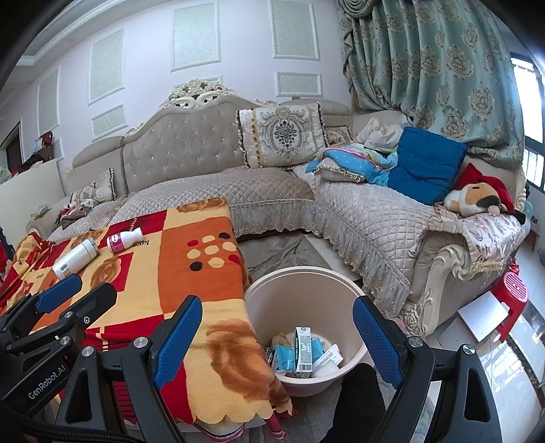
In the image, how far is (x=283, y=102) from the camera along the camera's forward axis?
1.68 m

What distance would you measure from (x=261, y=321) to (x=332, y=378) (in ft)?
0.81

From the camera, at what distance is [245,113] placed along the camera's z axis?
4.514 ft

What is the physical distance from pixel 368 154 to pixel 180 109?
60.52 inches

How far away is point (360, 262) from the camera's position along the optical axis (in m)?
0.85

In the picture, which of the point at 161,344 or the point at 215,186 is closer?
the point at 161,344

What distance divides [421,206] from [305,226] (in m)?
0.74

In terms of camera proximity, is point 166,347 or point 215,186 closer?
point 166,347

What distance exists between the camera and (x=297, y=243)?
4.312ft

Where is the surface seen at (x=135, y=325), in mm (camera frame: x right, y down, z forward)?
(-225, 135, 266)

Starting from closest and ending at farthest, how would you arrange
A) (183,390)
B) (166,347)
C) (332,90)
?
(166,347) < (183,390) < (332,90)

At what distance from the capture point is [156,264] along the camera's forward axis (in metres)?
0.41

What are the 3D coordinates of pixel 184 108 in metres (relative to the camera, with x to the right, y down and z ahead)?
(-0.781, -1.157, 1.431)

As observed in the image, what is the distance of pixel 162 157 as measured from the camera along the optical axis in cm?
144.8

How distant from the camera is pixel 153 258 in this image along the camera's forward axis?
0.43 metres

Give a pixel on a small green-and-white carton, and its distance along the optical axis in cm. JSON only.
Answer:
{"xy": [302, 347], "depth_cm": 41.4}

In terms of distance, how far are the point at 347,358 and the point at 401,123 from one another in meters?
1.53

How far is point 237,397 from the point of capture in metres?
0.18
